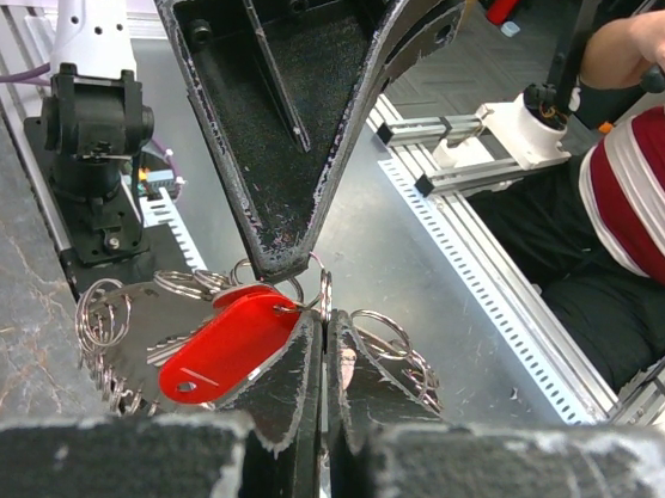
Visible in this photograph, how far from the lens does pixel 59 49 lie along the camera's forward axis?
42.2 cm

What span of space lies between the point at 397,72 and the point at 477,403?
503 millimetres

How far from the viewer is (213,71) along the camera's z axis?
150 mm

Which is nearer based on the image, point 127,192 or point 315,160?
point 315,160

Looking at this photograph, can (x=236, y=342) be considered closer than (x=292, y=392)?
No

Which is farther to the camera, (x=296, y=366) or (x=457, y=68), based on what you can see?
(x=457, y=68)

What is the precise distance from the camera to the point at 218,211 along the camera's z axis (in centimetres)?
60.7

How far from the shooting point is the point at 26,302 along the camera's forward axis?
452mm

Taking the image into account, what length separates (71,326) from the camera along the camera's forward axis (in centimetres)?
45.7

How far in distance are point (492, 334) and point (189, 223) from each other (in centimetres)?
40.8

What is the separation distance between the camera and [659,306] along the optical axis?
836mm

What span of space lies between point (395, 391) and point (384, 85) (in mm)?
123

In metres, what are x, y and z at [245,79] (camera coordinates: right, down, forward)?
(-0.025, -0.049, 0.150)

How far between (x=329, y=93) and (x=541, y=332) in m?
0.660

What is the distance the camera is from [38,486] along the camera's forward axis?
3.1 cm

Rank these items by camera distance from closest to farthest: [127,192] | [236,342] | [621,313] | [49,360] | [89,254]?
[236,342], [49,360], [89,254], [127,192], [621,313]

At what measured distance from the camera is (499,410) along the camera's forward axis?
1.991 ft

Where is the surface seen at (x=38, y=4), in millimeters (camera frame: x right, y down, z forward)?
(-390, -325, 684)

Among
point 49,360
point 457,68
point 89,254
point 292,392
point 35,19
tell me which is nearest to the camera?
point 292,392

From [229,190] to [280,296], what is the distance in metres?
0.032

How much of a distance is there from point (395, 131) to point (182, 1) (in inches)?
27.91

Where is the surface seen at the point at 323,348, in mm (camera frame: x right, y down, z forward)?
(-2, 22, 116)

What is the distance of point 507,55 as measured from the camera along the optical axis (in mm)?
3596
